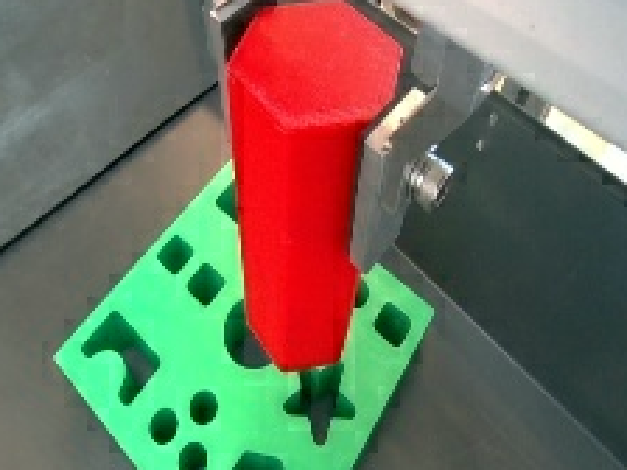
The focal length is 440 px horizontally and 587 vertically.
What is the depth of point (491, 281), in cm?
39.3
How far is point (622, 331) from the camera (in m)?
0.325
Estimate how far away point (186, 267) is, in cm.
39.1
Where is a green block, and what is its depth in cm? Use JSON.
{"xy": [166, 362], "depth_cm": 35.2}
